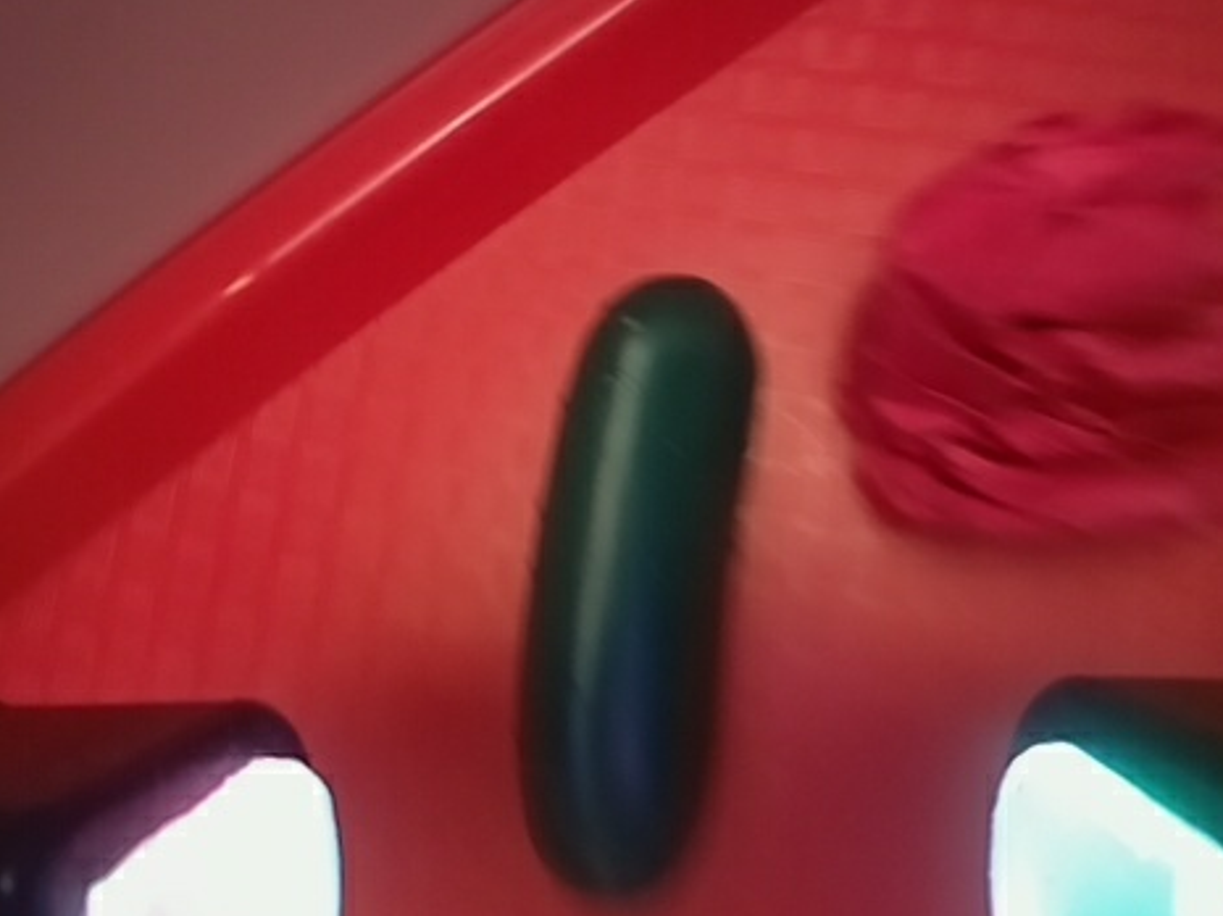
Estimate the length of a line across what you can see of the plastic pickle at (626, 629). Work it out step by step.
Physical size ~ 8.2 cm
Edges: (595, 890), (669, 278)
Size in the image = sqrt((669 - 595)**2 + (890 - 278)**2) = 616 px
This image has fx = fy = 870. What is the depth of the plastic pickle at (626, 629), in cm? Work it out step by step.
Distance = focal length * physical size / size in the image = 870 * 8.2 / 616 = 11.6 cm
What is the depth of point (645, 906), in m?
0.12
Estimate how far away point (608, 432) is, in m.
0.11
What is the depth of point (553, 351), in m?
0.13
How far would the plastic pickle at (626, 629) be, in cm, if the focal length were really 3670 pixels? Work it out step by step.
Distance = focal length * physical size / size in the image = 3670 * 8.2 / 616 = 48.9 cm
